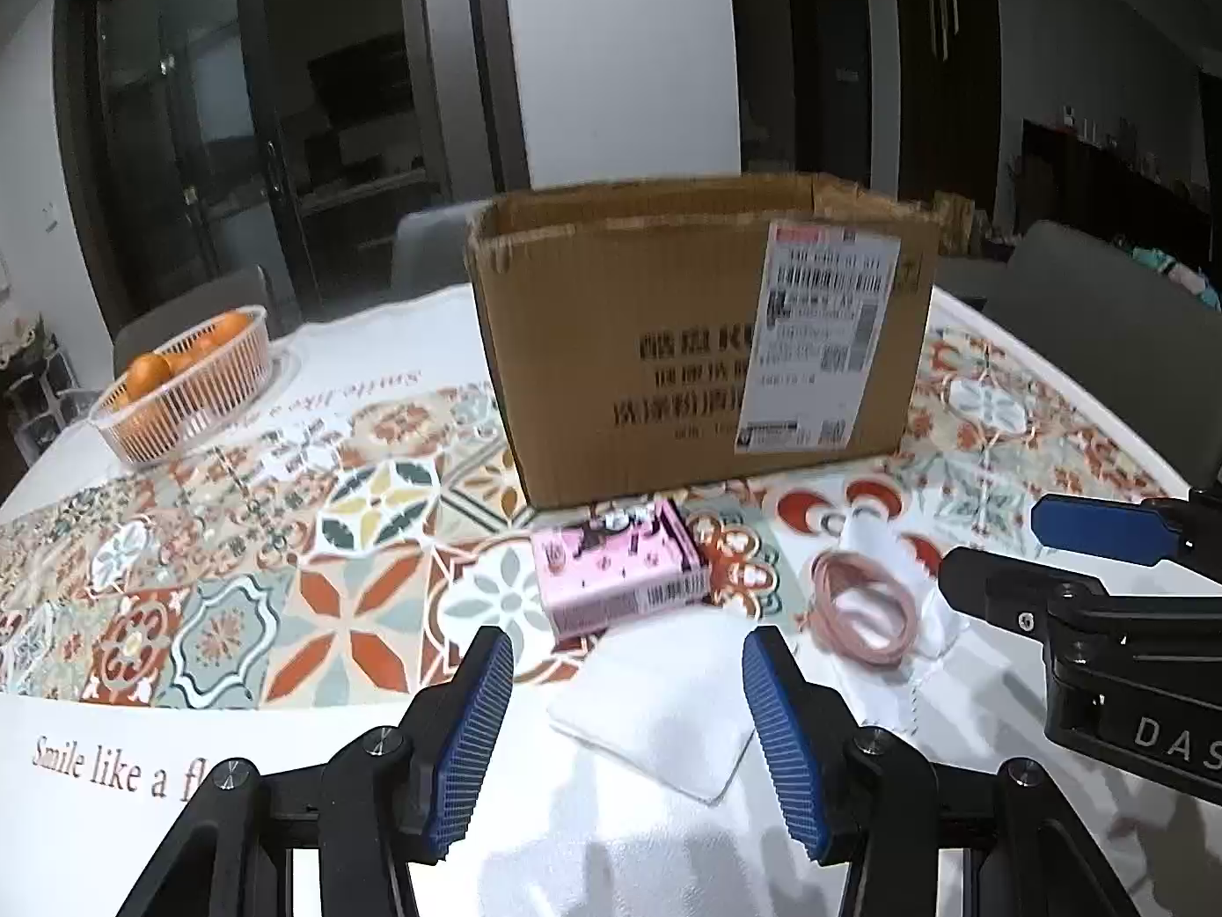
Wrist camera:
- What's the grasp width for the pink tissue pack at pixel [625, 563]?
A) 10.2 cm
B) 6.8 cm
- B
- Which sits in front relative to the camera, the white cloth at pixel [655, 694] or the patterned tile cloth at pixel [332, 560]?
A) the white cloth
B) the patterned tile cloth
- A
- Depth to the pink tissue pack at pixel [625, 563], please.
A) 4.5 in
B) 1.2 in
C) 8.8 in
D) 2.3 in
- C
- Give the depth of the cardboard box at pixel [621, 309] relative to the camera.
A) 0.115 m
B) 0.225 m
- B
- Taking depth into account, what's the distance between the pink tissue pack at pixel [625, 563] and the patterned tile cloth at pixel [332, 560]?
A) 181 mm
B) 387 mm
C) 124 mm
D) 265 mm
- A
